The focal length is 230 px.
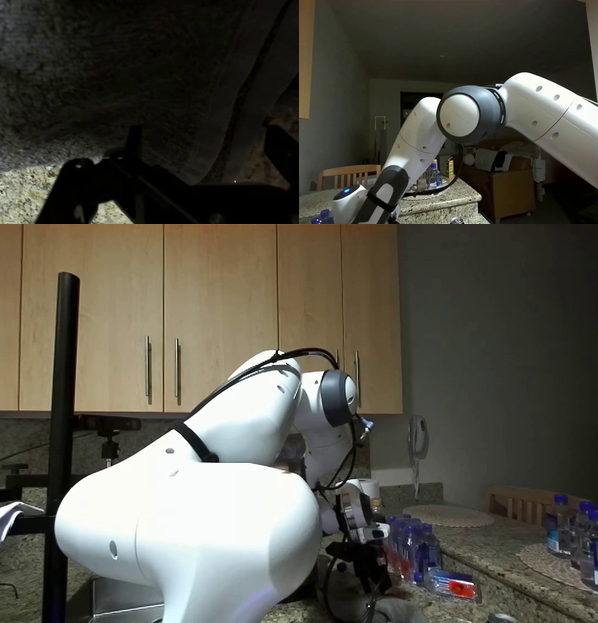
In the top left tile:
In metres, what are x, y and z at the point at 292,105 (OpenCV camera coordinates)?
(0.099, -0.004, 0.154)

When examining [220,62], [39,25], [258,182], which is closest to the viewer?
[39,25]

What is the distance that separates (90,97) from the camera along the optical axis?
126mm

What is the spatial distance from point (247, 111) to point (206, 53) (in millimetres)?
59

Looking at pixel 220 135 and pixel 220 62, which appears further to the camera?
pixel 220 135

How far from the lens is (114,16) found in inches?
3.88

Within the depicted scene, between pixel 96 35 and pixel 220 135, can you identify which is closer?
pixel 96 35

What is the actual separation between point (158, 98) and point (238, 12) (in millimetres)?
66

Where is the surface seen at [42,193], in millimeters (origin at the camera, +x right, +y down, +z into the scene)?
(-123, 95, 270)

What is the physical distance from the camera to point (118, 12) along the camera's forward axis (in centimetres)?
9.8

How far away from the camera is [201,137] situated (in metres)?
0.17

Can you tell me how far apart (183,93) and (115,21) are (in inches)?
2.59

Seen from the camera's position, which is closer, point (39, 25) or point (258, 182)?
point (39, 25)

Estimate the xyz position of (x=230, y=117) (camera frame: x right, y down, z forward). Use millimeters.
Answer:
(57, 4, 158)

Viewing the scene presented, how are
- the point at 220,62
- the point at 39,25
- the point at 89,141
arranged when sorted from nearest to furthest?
the point at 39,25 < the point at 220,62 < the point at 89,141

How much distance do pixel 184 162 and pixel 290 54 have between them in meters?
0.10

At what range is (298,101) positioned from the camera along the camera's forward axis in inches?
5.87

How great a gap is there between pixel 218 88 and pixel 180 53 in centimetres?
4.1

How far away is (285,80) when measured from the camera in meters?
0.14

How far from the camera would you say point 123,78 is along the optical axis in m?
0.12

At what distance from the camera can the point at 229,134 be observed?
174 mm

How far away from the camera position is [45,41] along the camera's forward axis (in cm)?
10.0

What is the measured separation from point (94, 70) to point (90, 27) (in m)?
0.02
